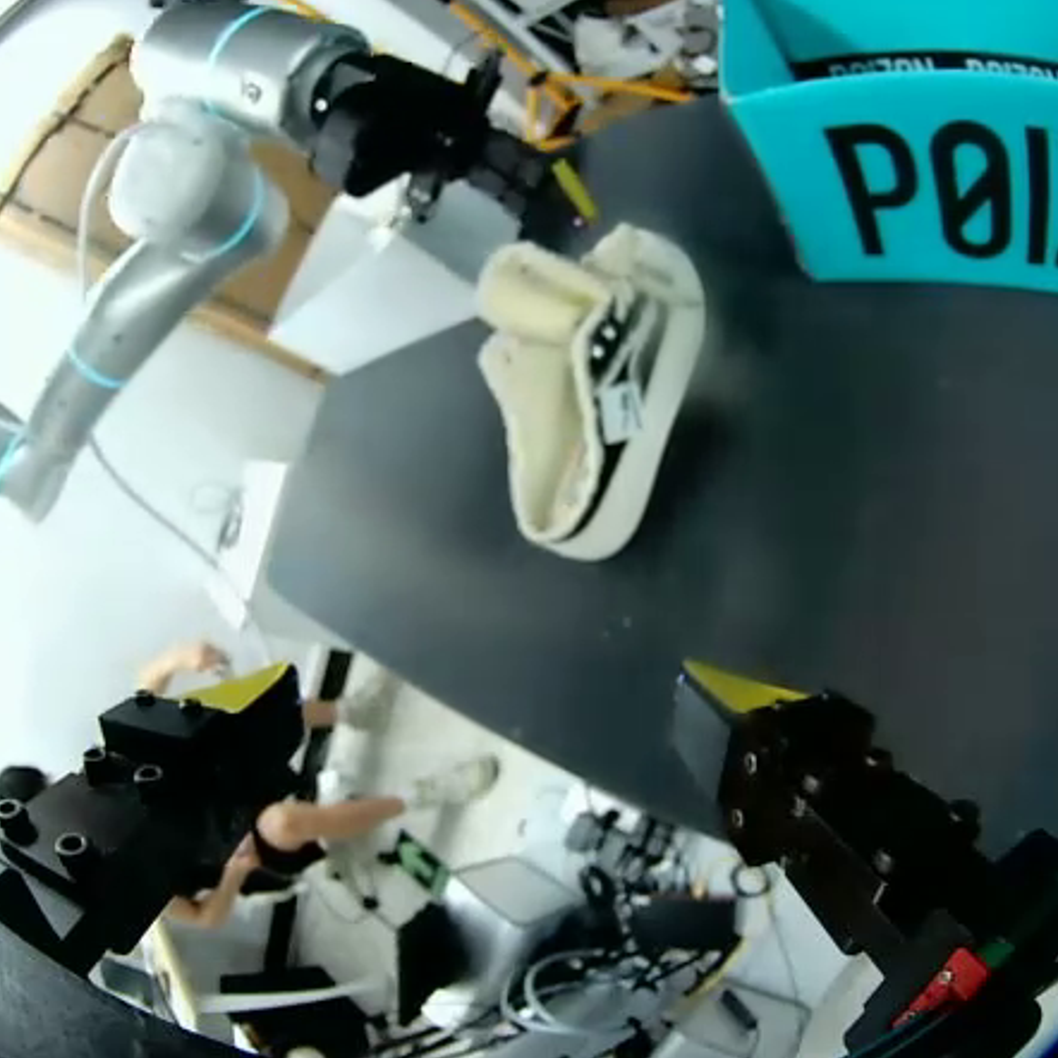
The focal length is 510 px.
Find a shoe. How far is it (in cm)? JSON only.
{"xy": [587, 365], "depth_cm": 28.2}
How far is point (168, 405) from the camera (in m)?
1.31
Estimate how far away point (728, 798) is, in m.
0.07
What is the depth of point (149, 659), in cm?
131.7
